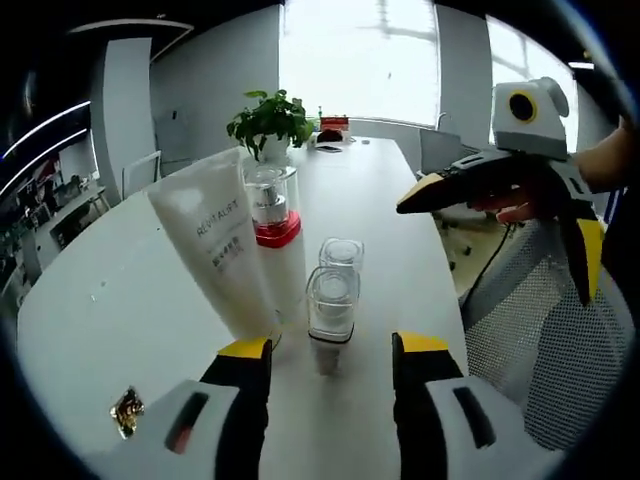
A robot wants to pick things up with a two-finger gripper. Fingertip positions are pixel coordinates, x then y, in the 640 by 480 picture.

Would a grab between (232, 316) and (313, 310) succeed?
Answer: No

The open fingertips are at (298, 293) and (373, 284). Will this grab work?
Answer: Yes

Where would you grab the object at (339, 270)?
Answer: [[298, 293], [372, 305]]

